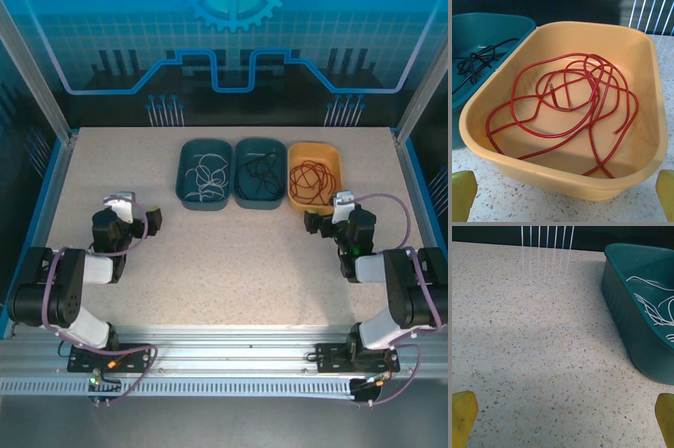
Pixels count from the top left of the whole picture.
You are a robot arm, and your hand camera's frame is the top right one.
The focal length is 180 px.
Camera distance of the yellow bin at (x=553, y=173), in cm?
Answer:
11.1 centimeters
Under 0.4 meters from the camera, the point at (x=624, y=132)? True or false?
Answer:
True
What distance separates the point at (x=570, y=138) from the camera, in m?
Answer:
0.195 meters
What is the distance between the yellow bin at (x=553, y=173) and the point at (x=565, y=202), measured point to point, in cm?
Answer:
6.6 centimeters
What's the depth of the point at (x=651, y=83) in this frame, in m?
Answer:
0.181 meters
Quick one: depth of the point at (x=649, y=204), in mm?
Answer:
158 millimeters
